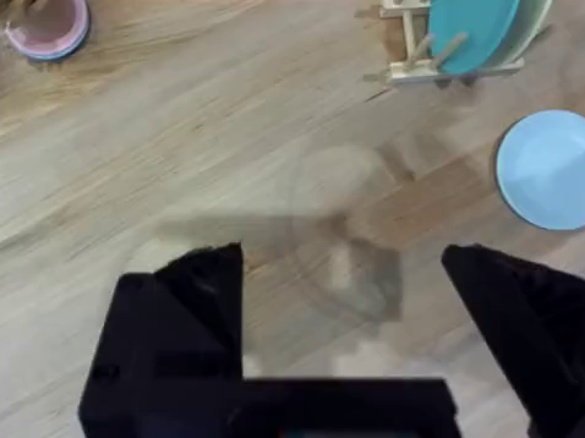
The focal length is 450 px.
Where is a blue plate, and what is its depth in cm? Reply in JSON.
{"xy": [557, 160], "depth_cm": 42.1}
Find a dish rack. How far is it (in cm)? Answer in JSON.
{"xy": [415, 70], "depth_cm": 42.3}
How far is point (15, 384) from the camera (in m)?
0.403
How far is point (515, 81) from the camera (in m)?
0.434
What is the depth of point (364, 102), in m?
0.432
